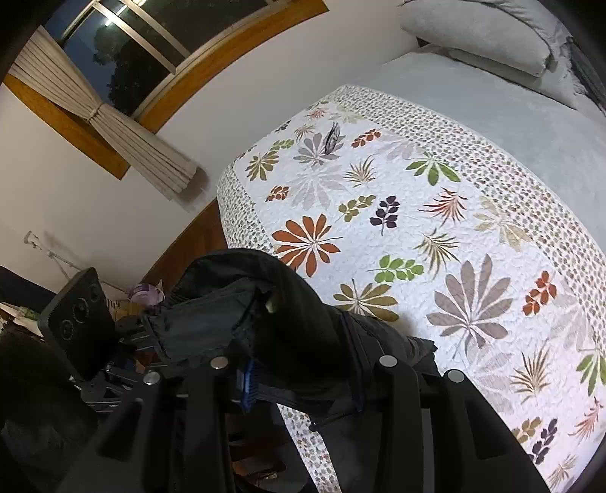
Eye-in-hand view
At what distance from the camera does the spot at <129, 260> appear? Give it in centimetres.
152.5 centimetres.
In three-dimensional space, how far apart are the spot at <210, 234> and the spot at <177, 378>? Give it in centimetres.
169.7 centimetres.
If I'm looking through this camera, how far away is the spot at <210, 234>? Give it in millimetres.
1624 millimetres.
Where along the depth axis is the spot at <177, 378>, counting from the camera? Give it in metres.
0.069 metres.
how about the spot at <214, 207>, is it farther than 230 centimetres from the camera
No.
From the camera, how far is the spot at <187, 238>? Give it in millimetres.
1658 millimetres.
